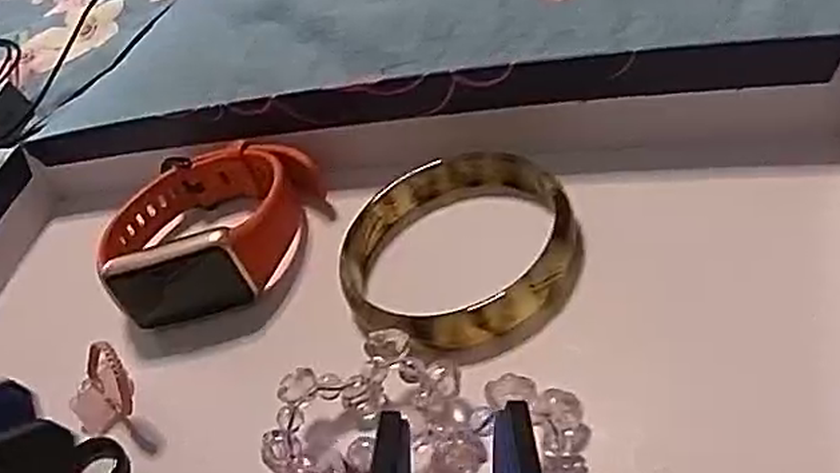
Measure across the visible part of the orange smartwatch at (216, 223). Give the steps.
Actual size ≈ 7.1 cm
Edges: (127, 316), (291, 147)
Apparent size = √((291 - 127)² + (316 - 147)²) = 235 px
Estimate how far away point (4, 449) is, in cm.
16.4
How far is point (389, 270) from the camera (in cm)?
21.9
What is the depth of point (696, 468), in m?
0.152
